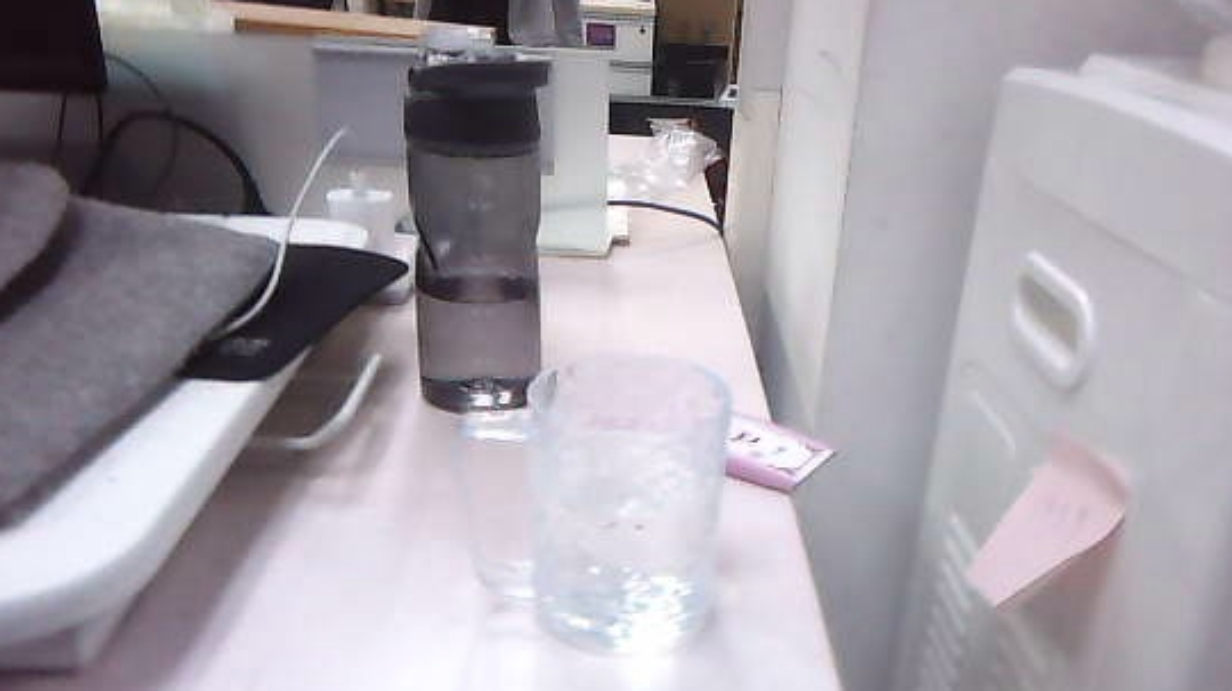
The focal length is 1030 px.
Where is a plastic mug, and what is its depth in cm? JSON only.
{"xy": [626, 571], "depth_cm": 37.2}
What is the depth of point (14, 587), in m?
0.327
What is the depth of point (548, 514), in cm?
36.9
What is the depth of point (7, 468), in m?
0.365
